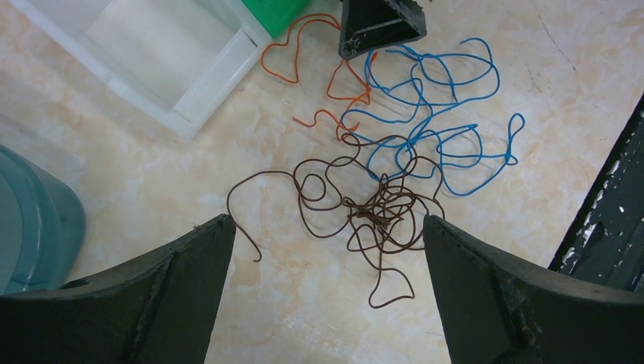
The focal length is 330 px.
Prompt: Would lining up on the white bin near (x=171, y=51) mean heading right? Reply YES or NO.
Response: NO.

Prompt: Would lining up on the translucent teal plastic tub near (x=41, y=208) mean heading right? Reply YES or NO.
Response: NO.

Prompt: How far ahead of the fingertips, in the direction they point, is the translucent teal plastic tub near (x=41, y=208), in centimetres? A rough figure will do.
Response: Around 6 cm.

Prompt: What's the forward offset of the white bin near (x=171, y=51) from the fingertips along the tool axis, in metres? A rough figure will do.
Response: Around 0.23 m.

